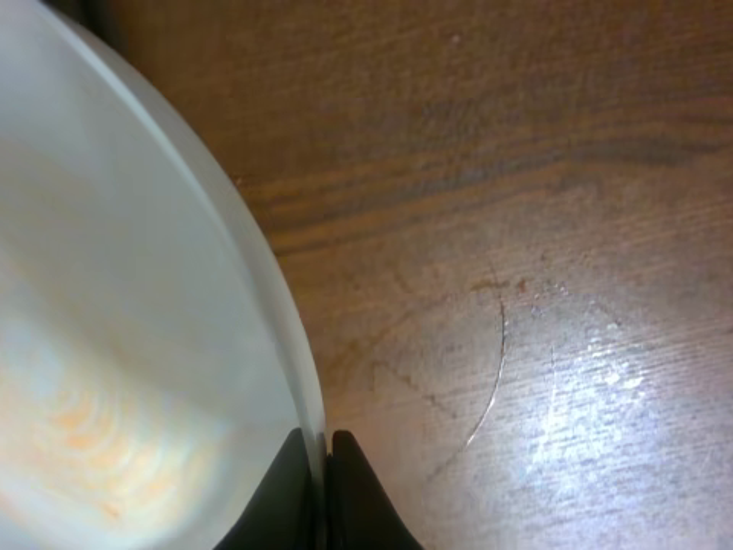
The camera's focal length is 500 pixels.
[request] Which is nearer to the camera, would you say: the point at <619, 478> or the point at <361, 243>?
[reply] point at <361, 243>
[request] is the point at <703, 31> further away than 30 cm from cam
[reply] no
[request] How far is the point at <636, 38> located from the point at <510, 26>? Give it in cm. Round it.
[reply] 5
